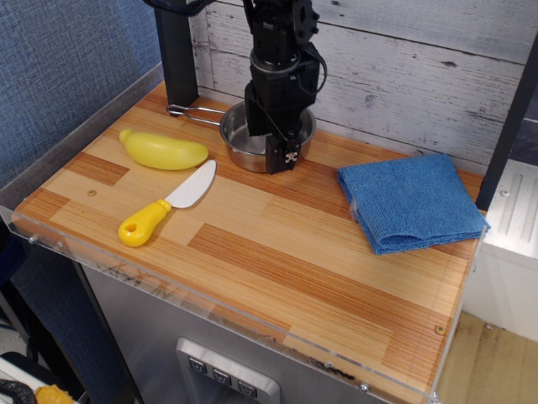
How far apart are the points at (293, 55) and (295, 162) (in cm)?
9.8
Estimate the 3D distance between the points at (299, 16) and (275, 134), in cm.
11.2
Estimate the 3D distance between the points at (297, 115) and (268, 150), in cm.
3.9
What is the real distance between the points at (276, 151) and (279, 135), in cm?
1.4
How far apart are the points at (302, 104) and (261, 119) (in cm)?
6.7
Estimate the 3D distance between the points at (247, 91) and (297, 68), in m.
0.077
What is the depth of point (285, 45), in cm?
38.4
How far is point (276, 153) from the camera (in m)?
0.441
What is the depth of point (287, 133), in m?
0.419
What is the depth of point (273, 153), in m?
0.440
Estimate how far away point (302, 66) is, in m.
0.409
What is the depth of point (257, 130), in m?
0.506
